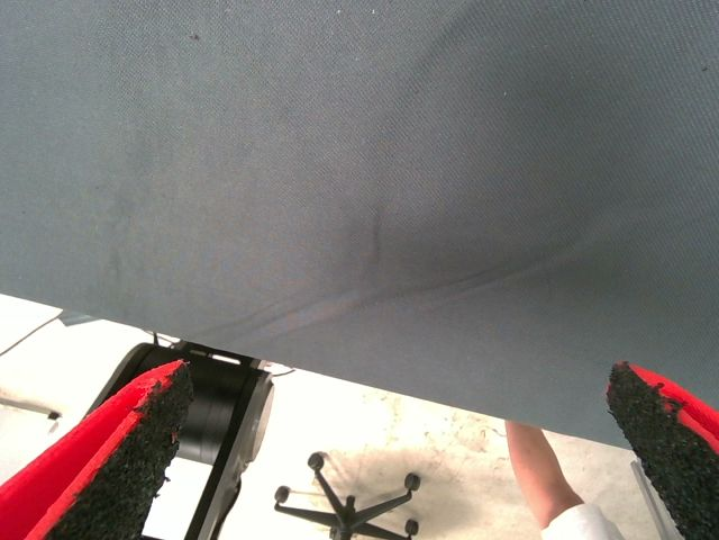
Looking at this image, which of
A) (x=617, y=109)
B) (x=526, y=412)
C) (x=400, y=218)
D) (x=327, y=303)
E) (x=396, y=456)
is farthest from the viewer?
(x=396, y=456)

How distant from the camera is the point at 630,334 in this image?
0.193 meters

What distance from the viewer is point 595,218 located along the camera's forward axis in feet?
0.543

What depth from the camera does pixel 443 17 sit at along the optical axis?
134 millimetres

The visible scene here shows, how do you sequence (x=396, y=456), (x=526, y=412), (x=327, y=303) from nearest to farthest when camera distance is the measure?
(x=327, y=303), (x=526, y=412), (x=396, y=456)

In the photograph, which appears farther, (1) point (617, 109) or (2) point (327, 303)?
(2) point (327, 303)

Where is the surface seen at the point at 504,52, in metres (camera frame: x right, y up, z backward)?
(0.046, 0.072, -0.138)

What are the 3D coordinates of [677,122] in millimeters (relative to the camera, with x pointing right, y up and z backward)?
(106, 52, -143)

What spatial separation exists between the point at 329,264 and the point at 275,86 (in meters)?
0.075

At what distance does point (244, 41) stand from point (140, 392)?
0.389 feet

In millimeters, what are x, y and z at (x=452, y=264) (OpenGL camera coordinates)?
(38, 6, -184)

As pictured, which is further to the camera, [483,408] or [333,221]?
[483,408]

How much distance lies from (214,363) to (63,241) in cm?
35.1

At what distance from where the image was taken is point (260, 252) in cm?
19.0

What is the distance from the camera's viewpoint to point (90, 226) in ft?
0.629

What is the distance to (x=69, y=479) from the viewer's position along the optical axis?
0.065 metres

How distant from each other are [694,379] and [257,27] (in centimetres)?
24.0

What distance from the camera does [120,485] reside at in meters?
0.069

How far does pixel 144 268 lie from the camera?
0.661 ft

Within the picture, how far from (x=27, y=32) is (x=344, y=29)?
4.39 inches

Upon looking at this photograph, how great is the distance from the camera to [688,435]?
0.073 m

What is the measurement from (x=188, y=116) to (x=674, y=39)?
163mm
